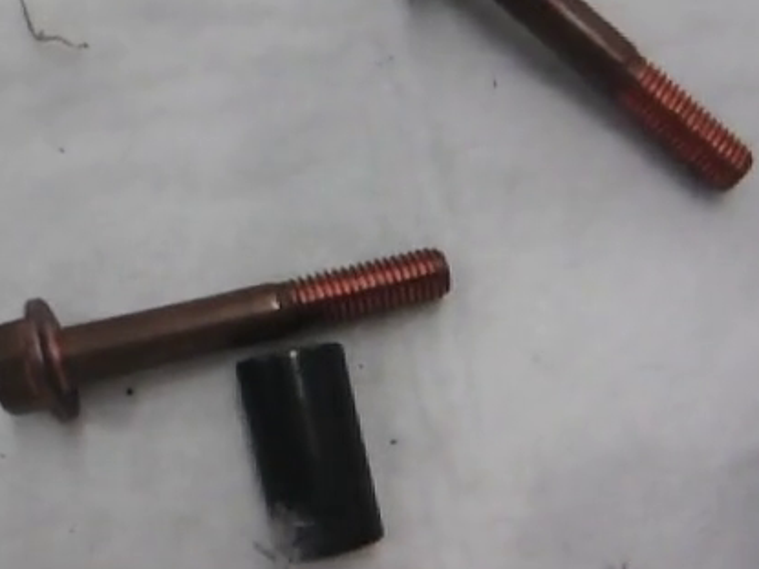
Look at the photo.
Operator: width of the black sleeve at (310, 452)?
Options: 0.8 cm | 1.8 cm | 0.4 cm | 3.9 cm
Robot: 1.8 cm
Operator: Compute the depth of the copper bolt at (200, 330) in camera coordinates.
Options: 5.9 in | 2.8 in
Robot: 5.9 in
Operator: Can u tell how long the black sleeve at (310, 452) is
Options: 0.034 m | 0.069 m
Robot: 0.034 m
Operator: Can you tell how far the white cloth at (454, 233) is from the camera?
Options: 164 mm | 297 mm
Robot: 164 mm
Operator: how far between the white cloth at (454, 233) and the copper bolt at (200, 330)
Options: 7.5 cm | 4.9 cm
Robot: 4.9 cm
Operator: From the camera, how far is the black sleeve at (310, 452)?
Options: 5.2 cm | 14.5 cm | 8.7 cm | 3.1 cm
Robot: 14.5 cm
